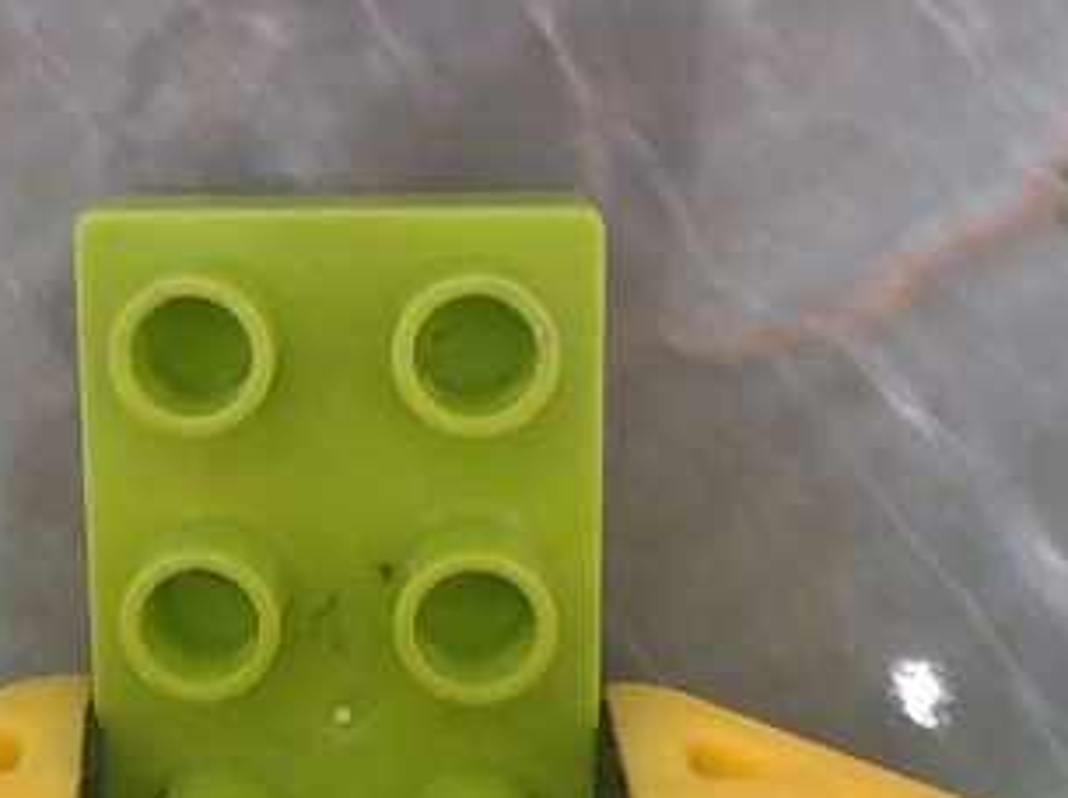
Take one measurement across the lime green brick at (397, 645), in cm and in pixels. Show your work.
Real span: about 3.1 cm
Edge pixels: (96, 645), (597, 645)
Span in the image = 597 - 96 = 501 px
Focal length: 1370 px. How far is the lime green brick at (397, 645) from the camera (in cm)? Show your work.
Distance = focal length * real span / span in the image = 1370 * 3.1 / 501 = 8.5 cm
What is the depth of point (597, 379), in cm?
8.1
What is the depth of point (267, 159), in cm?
9.2
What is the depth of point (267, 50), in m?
0.091
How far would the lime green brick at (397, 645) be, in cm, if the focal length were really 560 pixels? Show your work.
Distance = focal length * real span / span in the image = 560 * 3.1 / 501 = 3.5 cm
